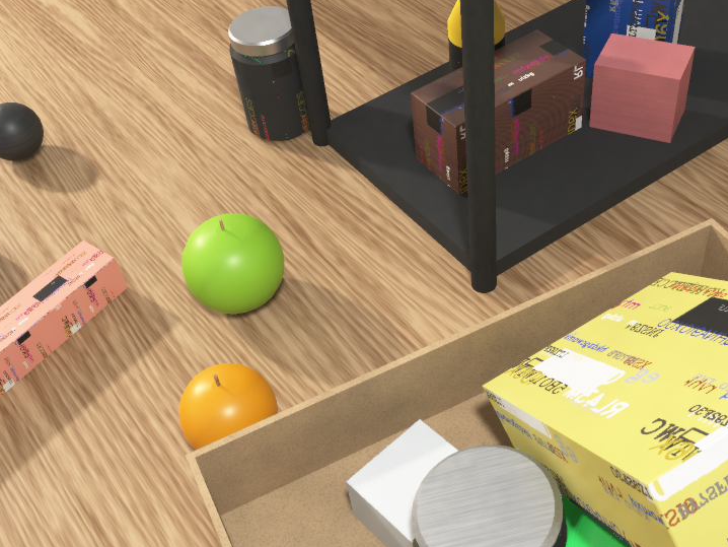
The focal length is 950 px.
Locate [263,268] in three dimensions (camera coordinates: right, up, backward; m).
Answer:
(-0.077, 0.004, -0.723)

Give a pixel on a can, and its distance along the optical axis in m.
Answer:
(490, 520), 0.521 m

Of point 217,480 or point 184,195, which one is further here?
point 184,195

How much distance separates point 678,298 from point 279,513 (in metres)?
0.29

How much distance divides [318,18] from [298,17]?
0.27m

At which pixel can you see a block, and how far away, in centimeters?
(641, 86), 79.8 centimeters

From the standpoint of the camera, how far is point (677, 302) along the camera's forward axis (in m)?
0.57

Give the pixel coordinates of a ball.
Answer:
(12, 131)

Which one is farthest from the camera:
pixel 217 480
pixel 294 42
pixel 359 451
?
pixel 294 42

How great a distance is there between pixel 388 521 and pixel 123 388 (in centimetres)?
26.0

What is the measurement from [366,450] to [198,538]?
12.8 cm

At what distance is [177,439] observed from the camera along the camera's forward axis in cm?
68.7

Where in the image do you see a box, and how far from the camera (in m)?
[521, 108], 0.788 m

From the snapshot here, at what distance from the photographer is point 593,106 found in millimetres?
834

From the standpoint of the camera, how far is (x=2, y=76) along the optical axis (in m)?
1.05

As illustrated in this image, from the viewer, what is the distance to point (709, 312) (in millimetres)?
532

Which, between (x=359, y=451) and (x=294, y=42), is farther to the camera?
(x=294, y=42)

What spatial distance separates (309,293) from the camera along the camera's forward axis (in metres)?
0.77

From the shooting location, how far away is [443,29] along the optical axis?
101.6 centimetres

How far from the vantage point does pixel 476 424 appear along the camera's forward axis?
2.180ft

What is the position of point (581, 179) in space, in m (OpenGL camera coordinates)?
(0.184, 0.080, -0.805)
